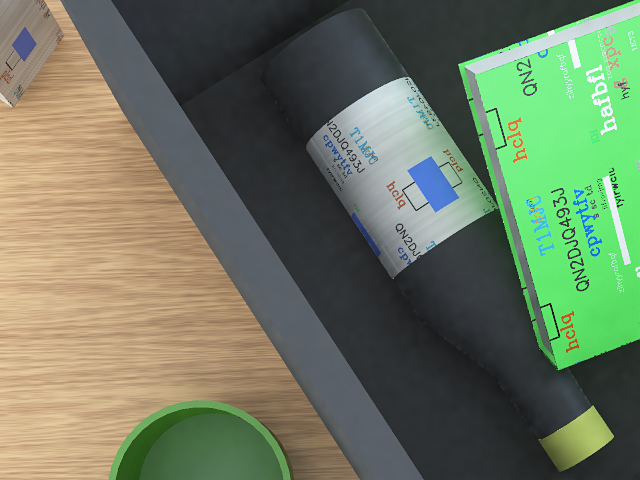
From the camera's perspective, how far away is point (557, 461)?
0.642 m

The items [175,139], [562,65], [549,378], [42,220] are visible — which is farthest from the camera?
[42,220]

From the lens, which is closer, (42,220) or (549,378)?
(549,378)

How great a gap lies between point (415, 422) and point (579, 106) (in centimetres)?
18.4

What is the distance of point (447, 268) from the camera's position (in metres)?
0.633

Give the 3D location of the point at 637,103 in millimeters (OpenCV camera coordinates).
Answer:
(132, -57, 587)

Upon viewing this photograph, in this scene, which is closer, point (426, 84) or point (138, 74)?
point (138, 74)

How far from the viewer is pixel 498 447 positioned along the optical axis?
0.678m

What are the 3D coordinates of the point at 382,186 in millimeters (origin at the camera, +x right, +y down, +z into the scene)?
(28, -24, 640)

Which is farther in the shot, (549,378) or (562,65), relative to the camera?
(549,378)

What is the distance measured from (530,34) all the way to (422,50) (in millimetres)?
55

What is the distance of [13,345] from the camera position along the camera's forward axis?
2.262 ft

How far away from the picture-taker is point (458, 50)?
27.90 inches

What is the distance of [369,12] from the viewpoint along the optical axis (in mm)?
711

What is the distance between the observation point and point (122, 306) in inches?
27.26

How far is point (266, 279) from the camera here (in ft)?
1.549

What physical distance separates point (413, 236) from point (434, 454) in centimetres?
11.3

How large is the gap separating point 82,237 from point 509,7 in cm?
24.3

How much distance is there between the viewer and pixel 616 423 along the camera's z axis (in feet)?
2.232

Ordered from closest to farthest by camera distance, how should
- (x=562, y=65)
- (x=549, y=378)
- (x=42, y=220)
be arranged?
(x=562, y=65) → (x=549, y=378) → (x=42, y=220)

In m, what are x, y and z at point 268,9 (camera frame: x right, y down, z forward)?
(-0.024, -0.106, 0.647)

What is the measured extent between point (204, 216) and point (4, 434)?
25.8cm

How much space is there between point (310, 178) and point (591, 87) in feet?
0.553
